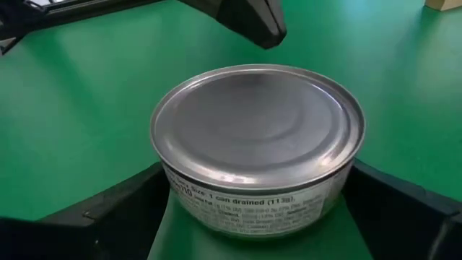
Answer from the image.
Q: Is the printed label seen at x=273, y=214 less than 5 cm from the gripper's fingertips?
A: Yes
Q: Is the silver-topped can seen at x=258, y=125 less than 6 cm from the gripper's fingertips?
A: Yes
